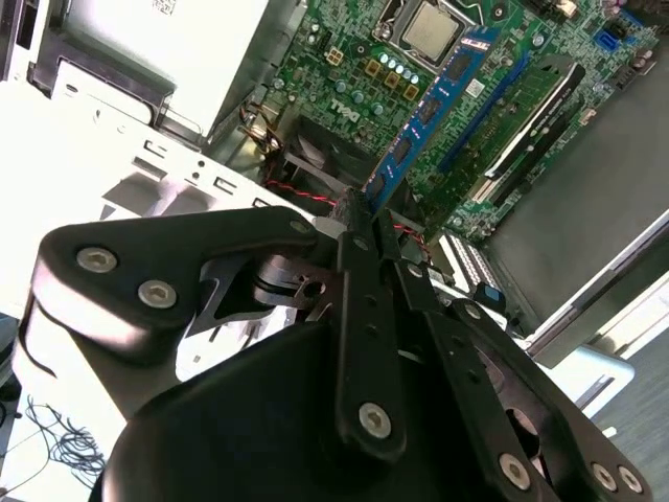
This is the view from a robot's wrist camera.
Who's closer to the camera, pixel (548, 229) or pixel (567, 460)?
pixel (567, 460)
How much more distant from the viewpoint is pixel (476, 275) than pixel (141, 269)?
25.1 cm
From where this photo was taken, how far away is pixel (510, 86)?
31.6 cm
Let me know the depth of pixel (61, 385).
7.8 cm
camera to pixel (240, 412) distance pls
6.5 cm
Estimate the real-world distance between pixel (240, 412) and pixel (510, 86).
32.9 cm
